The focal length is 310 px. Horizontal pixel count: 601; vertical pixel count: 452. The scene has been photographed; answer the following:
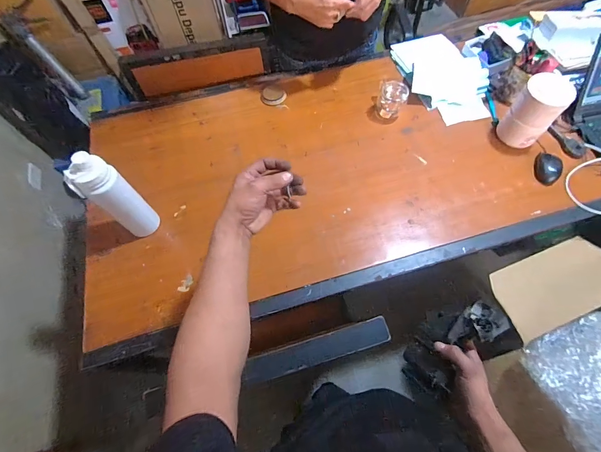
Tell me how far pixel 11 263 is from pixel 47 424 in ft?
2.34

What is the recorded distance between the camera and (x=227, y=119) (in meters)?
1.01

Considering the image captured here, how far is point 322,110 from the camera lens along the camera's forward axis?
1016 mm

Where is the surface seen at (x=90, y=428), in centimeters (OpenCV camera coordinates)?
(-42.1, 40.8, 64.6)

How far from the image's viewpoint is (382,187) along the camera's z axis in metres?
0.88

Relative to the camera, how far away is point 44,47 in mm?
1794

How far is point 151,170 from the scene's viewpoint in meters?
0.91

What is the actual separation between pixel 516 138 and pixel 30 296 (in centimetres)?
209.6

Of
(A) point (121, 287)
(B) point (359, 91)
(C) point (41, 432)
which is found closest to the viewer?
(A) point (121, 287)

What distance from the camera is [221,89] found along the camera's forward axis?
109.3 centimetres

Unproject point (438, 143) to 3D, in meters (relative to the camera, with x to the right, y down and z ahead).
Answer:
(0.425, -0.255, 0.935)

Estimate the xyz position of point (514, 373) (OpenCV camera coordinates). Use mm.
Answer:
(552, 377, 785)

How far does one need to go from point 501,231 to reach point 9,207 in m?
1.97

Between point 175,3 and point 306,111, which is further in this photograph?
point 175,3

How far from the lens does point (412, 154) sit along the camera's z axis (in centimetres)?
90.9

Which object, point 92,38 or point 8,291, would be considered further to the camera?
point 92,38

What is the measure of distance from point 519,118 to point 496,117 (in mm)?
148

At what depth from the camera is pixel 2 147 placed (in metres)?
1.43

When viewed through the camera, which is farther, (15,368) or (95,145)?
(15,368)

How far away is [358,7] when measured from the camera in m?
0.82

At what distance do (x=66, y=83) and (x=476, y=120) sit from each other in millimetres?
2272

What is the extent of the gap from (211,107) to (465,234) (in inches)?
34.92

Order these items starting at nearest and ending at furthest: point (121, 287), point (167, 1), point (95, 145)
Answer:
point (121, 287) < point (95, 145) < point (167, 1)
